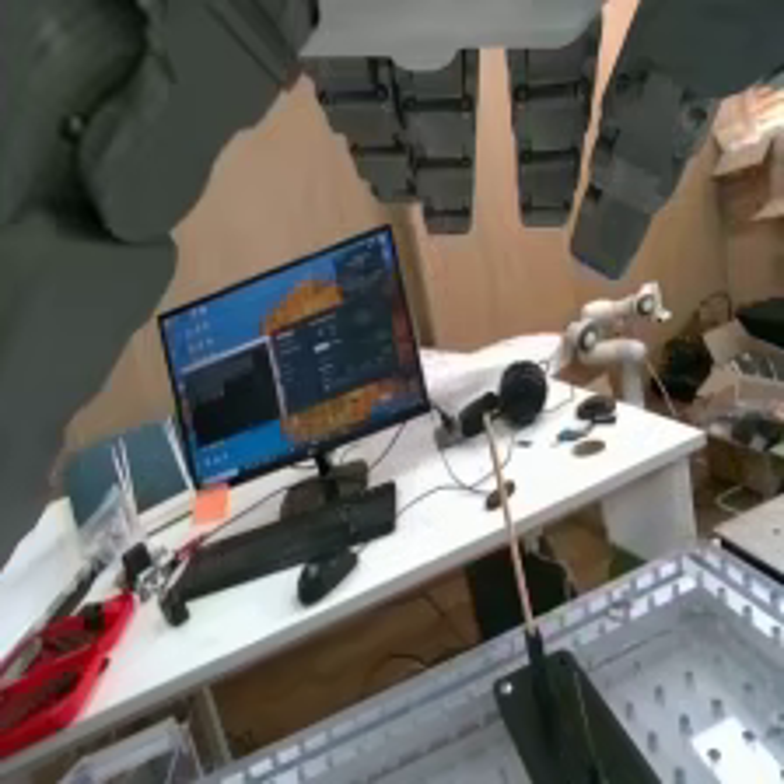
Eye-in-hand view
**What does the monitor measure lengthwise in inches?**
21.2

**Based on this photo, what's the distance between the monitor located at (313,355) and the keyboard located at (351,519) in inches?**
12.0

**Does the monitor or the keyboard sit farther from the camera?**
monitor

